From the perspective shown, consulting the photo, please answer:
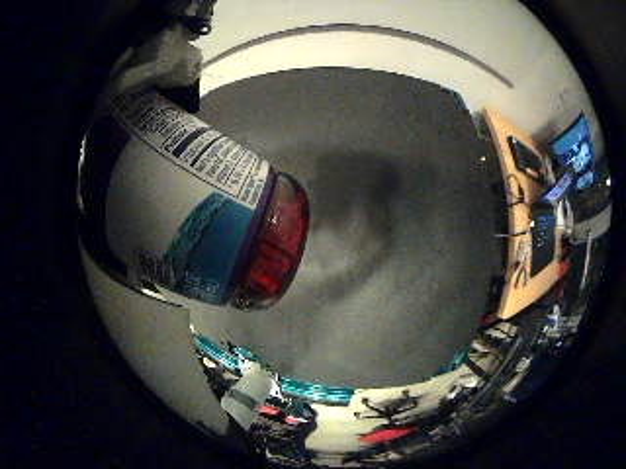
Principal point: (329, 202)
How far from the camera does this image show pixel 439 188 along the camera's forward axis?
0.870 feet

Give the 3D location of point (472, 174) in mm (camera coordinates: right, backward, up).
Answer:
(312, -269, 63)

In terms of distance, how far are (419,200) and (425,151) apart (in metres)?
0.117

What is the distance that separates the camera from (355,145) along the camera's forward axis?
0.985 feet

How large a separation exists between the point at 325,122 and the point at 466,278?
1.504ft

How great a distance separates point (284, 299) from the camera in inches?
8.98

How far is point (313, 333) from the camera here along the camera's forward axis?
0.684ft

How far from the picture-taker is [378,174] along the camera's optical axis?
28.0 cm

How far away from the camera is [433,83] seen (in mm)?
366

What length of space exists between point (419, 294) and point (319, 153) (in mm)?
333

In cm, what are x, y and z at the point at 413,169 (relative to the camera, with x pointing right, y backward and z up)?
(15.1, -27.9, 6.6)

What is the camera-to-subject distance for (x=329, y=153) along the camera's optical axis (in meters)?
0.298

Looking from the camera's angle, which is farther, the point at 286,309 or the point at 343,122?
the point at 343,122

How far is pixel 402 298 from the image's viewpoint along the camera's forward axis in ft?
0.716

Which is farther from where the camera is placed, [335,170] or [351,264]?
[335,170]

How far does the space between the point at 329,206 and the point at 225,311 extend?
0.328 metres

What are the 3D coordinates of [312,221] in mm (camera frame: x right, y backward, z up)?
(-49, -264, -36)

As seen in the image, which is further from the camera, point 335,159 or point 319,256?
point 335,159

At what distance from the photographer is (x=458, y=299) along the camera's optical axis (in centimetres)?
20.5

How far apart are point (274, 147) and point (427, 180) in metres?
0.337

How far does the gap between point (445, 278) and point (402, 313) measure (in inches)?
4.05
